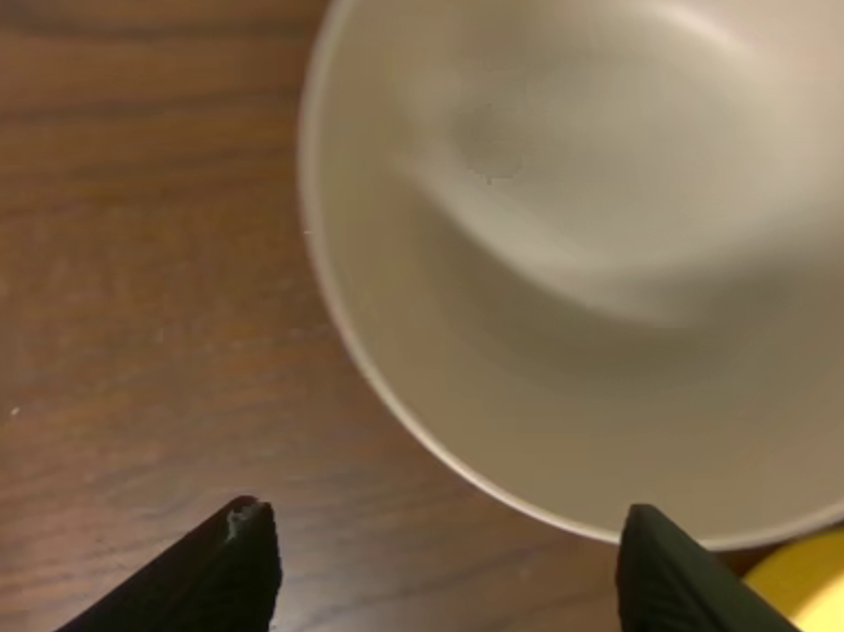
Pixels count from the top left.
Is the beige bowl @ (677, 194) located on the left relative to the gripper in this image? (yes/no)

No

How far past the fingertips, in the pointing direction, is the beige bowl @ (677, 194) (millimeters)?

145 millimeters

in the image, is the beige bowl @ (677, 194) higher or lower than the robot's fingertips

Higher

